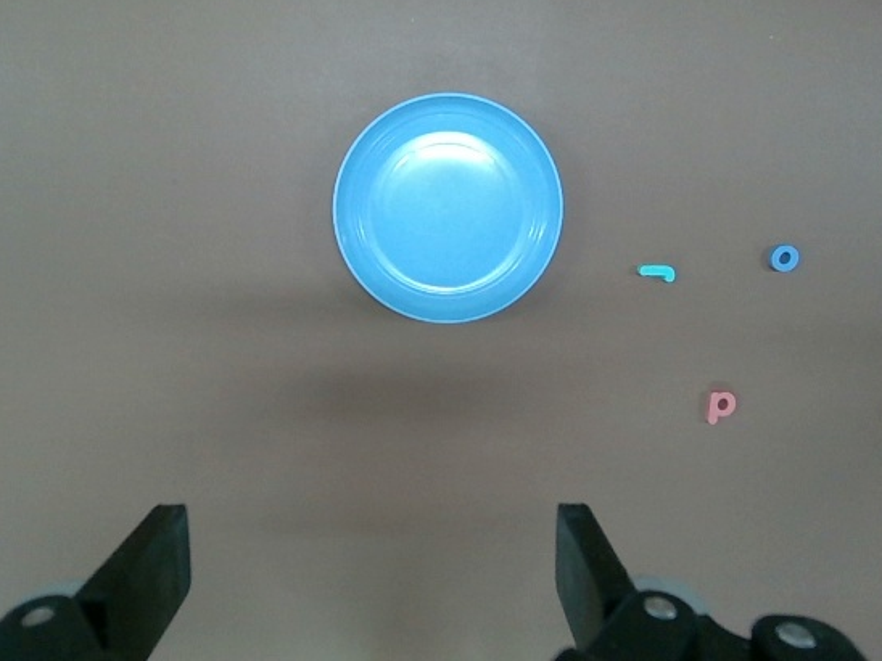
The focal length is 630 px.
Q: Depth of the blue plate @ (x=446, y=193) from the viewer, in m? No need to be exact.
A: Around 0.55m
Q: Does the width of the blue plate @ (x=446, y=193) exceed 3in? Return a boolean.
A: True
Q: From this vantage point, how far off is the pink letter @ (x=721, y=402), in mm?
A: Around 593mm
